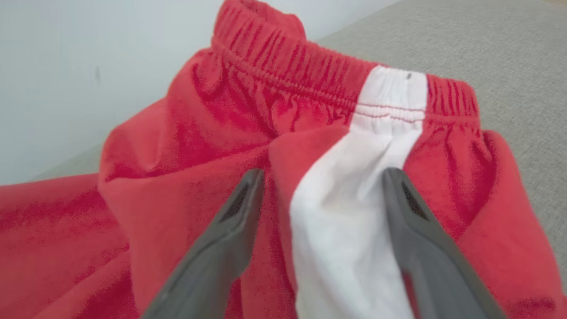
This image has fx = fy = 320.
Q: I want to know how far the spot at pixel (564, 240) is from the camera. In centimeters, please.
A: 16.3 centimeters
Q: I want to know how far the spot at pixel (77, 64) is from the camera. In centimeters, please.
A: 40.3 centimeters
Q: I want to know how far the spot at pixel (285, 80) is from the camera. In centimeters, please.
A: 11.6 centimeters
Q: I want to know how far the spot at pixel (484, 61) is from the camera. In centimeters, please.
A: 31.1 centimeters
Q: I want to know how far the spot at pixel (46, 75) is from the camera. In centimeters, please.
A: 39.2 centimeters
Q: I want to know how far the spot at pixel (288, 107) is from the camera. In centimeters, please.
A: 11.9 centimeters
